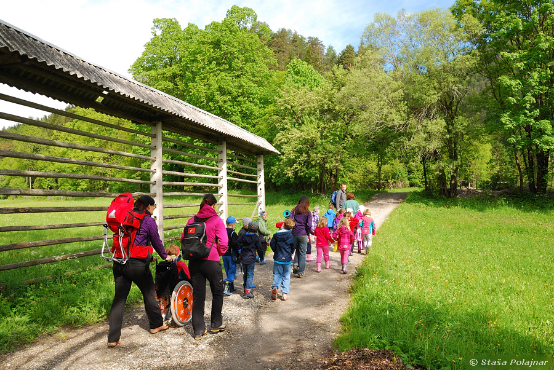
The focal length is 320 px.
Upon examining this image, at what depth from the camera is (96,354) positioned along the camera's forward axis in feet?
13.9

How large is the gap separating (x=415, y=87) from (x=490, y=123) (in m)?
5.16

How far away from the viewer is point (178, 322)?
5.10 m

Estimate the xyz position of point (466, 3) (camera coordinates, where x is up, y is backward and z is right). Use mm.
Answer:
(12777, -22734, 13341)

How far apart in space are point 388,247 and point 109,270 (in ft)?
25.7

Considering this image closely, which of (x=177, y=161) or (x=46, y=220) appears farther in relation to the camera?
(x=46, y=220)

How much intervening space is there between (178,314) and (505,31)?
23.5 meters

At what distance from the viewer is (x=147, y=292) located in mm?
4766

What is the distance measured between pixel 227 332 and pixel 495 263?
800cm

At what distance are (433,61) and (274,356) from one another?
21985mm

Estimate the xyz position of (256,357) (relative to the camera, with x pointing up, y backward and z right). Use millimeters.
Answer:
(-2273, -4246, -271)

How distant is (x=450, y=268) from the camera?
8.30 meters

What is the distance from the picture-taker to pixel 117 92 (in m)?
6.61

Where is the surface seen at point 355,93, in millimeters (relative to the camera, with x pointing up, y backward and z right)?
(6540, -22922, 5577)

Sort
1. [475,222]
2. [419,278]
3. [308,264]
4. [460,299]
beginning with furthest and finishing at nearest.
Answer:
[475,222], [308,264], [419,278], [460,299]

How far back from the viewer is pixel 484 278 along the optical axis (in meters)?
7.52

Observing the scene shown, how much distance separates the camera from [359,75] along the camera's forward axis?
2248cm

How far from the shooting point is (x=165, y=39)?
30.5 m

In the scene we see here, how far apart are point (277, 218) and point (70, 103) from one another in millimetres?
10978

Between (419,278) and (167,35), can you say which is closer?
(419,278)

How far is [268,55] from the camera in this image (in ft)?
104

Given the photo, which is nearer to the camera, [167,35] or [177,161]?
[177,161]

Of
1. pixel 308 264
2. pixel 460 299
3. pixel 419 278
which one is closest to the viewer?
pixel 460 299
